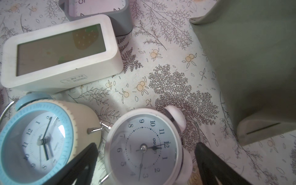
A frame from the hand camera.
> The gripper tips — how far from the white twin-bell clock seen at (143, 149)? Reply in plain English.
From the fingertips, the distance to the white twin-bell clock seen at (143, 149) comes to 0.011 meters.
